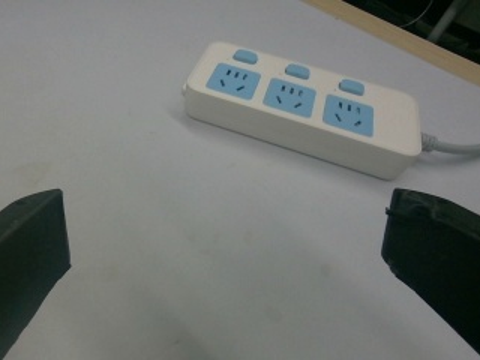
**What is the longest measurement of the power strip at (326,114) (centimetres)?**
About 16.5 cm

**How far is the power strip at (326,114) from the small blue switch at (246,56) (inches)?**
About 3.1 in

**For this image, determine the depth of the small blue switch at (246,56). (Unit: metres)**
About 0.256 m

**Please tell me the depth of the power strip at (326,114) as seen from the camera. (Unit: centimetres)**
About 22.5 cm

